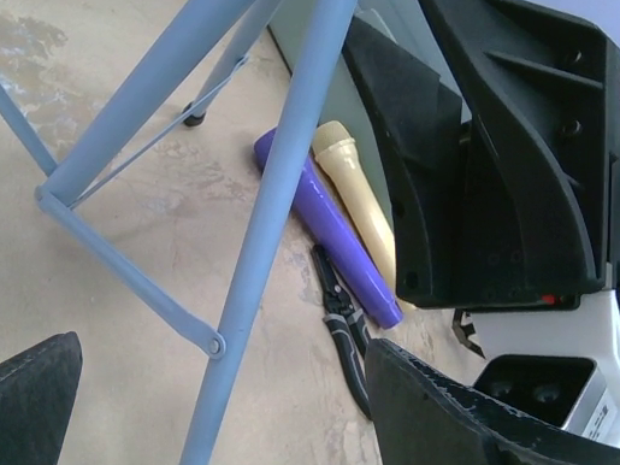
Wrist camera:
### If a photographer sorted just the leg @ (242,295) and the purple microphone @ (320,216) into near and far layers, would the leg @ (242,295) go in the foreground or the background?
The foreground.

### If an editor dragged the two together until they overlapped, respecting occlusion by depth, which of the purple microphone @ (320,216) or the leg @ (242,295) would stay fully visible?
The leg.

